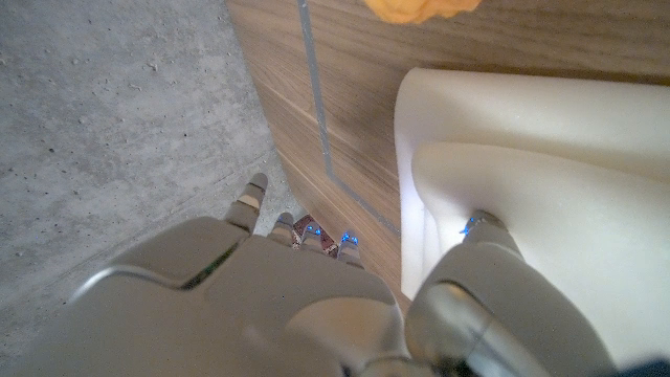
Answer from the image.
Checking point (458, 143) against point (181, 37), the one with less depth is point (458, 143).
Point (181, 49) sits 36.3 centimeters from the camera.
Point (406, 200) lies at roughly 21.3 centimeters from the camera.
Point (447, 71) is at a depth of 13.8 centimeters.
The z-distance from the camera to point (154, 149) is 41.0 centimeters.
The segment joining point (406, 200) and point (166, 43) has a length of 40.8 centimeters.
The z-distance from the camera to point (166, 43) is 34.8 centimeters.
